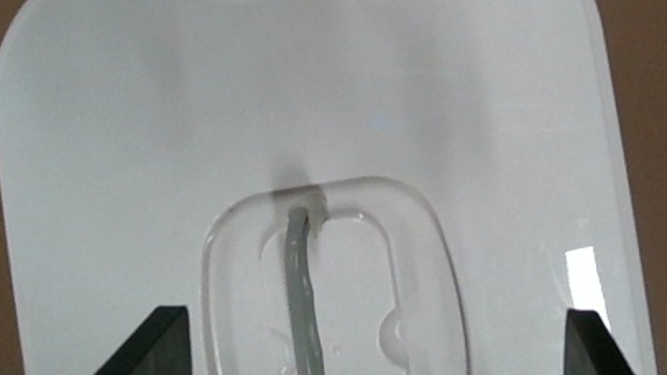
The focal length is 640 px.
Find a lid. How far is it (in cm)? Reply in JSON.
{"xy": [424, 94], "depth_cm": 23.8}
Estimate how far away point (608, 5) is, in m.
0.399
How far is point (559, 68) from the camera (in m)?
0.239
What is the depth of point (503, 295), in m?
0.238
